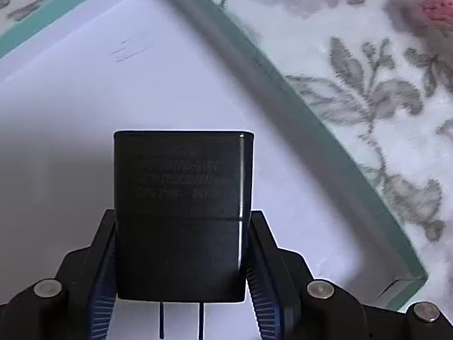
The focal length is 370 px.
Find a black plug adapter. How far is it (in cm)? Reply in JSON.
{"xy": [180, 186], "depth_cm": 10.0}
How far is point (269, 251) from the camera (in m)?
0.092
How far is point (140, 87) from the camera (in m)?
0.198
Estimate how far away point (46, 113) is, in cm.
20.3
